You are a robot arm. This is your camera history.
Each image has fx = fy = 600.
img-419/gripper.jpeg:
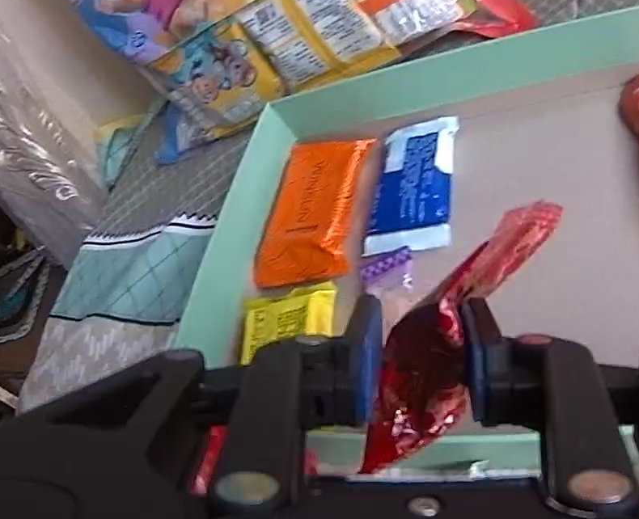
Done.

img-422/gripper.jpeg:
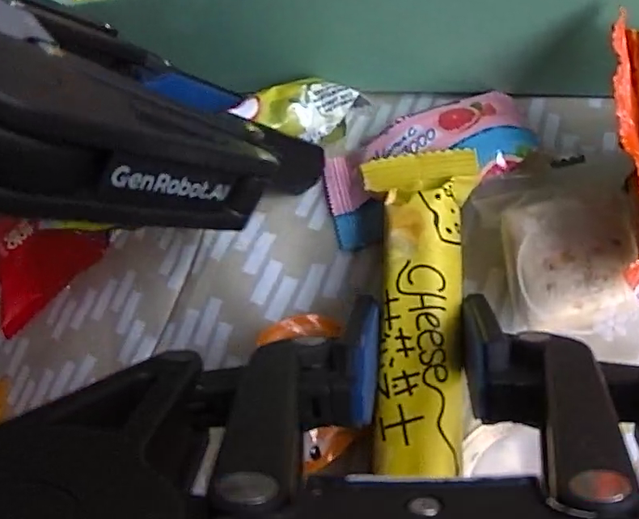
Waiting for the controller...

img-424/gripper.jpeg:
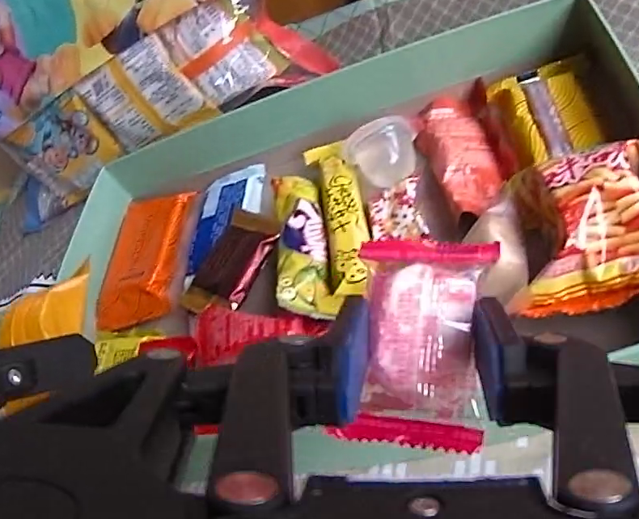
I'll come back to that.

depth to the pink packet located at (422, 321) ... 139 mm.
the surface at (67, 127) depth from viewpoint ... 506 mm.
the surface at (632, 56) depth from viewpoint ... 331 mm.
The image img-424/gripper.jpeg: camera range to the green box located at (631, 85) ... 258 mm.
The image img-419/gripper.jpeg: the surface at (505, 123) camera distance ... 356 mm.
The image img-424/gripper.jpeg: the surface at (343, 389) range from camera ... 102 mm.
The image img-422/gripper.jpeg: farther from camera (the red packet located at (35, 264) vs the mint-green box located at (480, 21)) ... The red packet.
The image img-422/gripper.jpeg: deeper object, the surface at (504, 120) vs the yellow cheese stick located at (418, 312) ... The surface at (504, 120).
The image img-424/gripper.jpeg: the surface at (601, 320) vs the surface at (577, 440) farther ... The surface at (601, 320).
